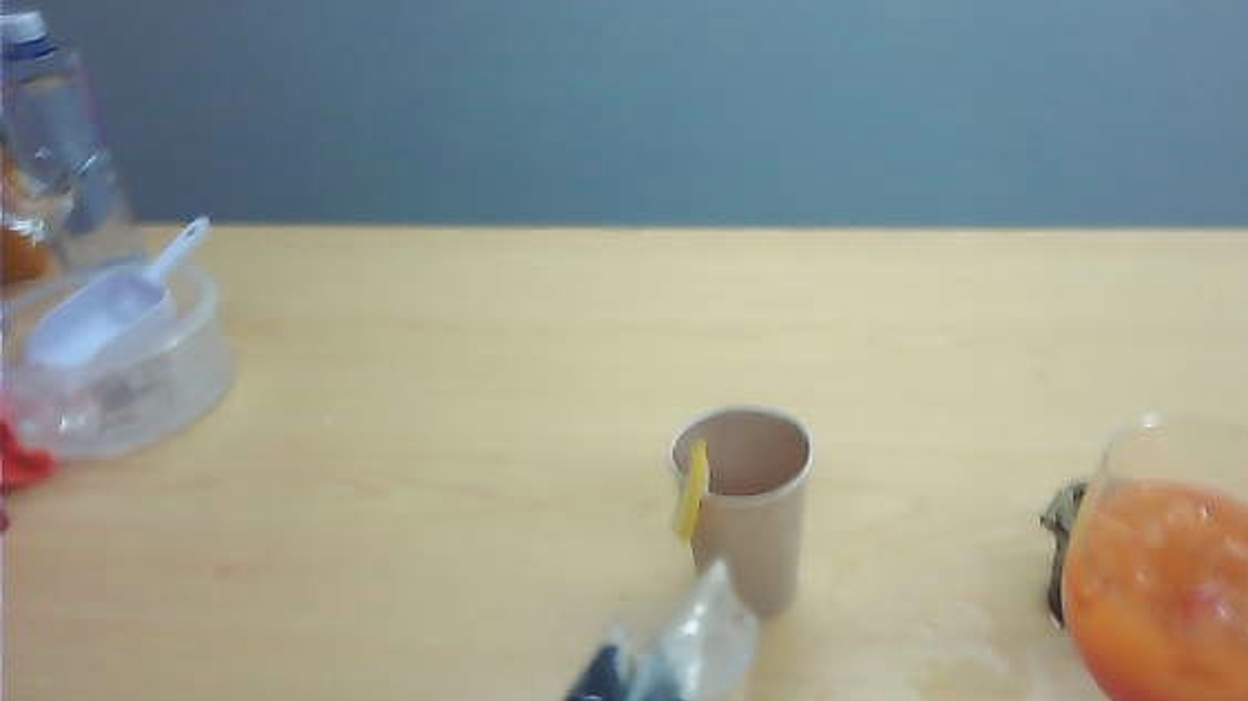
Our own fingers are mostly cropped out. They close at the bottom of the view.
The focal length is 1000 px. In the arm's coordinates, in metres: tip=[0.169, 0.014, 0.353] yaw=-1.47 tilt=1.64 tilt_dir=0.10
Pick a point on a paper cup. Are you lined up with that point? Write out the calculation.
Paper cup: at (746, 507)
Going straight down, the gripper lands: below the picture
Offset right in the picture ≈ -0.002 m
Offset up in the picture ≈ 0.315 m
Picture right, in the arm's axes = (cos(yaw), sin(yaw)) = (cos(-1.47), sin(-1.47)) = (0.101, -0.995)
Picture up, in the arm's axes = (-sin(yaw), cos(yaw)) = (0.995, 0.101)
Move = offset right × picture right + offset up × picture up = -0.002 × (0.101, -0.995) + 0.315 × (0.995, 0.101) = (0.313, 0.034) m
Target = tip + move = (0.169, 0.014) + (0.313, 0.034) = (0.482, 0.048) m
Distance to move = √(0.313² + 0.034²) = 0.315 m
Lined up (within 0.02 m)? 0.315 ≥ 0.02, so no
